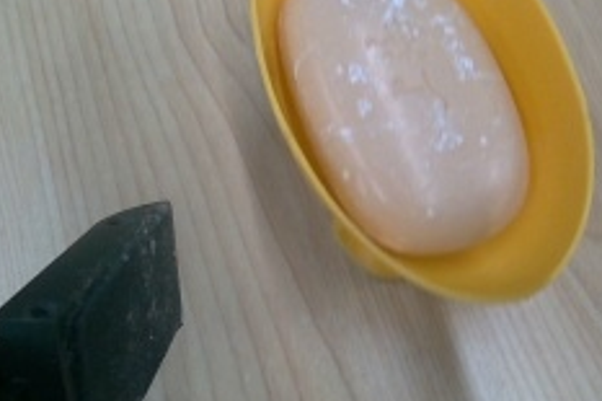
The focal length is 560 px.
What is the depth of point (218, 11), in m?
0.21
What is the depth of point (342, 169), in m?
0.14
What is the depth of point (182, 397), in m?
0.17
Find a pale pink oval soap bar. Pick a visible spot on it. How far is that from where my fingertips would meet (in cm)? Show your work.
Where the fingertips would meet: pixel (394, 236), depth ≈ 11.2 cm
Pale pink oval soap bar: pixel (401, 94), depth ≈ 14.0 cm
Forward = object depth − fingertip depth = 14.0 − 11.2 = 2.8 cm
Right of the fingertips ≈ 0.4 cm
Down from the fingertips ≈ -3.4 cm
Distance = √(forward² + right² + down²) = √(2.8² + 0.4² + (-3.4)²) = 4.4 cm
